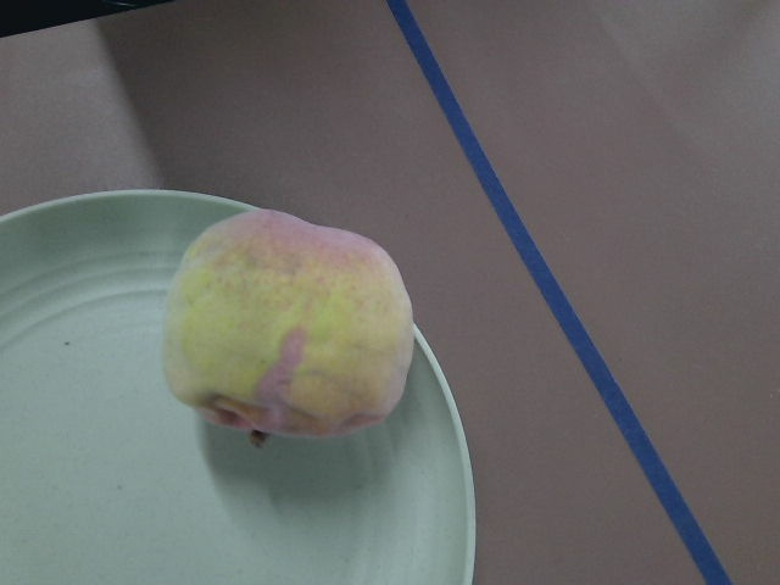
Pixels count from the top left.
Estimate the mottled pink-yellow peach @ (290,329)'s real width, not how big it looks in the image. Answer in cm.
7.5
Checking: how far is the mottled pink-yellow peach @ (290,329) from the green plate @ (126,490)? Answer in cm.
10.1
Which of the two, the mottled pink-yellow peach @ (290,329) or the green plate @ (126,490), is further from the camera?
green plate
